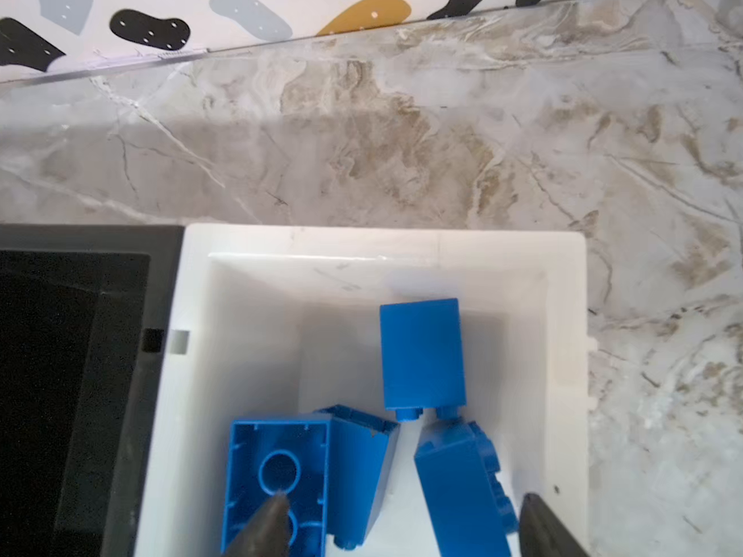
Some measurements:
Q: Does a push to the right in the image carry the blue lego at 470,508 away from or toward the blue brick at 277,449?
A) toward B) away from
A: B)
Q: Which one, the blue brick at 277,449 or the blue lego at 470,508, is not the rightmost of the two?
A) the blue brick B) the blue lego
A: A)
